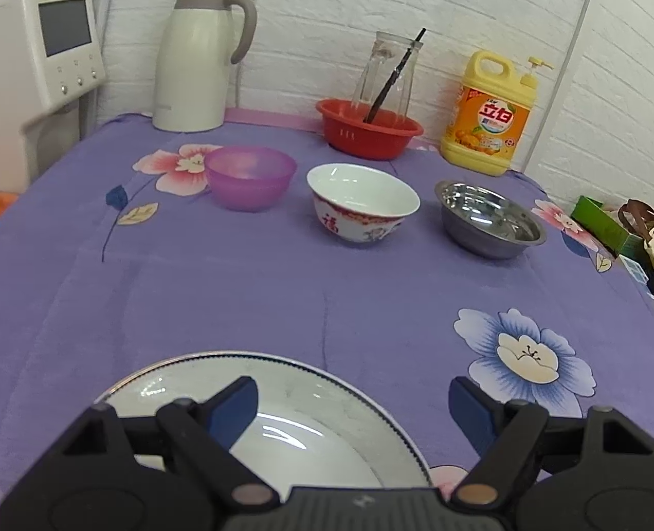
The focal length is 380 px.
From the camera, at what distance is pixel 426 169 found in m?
0.629

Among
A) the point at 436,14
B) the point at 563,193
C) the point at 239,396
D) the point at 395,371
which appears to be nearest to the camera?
the point at 239,396

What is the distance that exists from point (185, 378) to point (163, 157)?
38.3 cm

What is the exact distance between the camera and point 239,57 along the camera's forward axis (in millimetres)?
531

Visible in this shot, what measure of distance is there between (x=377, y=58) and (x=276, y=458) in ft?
1.834

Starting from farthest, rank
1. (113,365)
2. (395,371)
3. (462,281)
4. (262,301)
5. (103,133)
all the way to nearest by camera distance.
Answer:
(103,133)
(462,281)
(262,301)
(395,371)
(113,365)

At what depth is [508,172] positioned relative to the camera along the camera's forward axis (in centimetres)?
74.3

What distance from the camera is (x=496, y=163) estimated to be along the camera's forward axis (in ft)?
2.231

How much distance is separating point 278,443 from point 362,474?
0.154ft

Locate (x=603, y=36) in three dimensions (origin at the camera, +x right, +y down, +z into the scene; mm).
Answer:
(622, -561, 601)

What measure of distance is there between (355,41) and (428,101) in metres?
0.194

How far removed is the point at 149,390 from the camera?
0.555ft

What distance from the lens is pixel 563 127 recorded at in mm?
752

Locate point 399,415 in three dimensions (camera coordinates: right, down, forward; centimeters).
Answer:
(4.5, 9.5, 22.7)

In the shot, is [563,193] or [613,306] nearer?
[613,306]

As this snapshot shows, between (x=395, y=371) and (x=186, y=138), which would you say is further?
(x=186, y=138)

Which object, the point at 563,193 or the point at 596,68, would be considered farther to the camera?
the point at 563,193

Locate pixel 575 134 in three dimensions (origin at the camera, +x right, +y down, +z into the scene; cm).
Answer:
(60.1, -33.7, 76.4)

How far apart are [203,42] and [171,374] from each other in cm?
52.7

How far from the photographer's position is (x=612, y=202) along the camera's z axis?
88.9cm

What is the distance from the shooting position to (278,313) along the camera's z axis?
28.4cm

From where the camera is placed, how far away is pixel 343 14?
1.979 ft

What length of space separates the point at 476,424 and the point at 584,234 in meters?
0.622
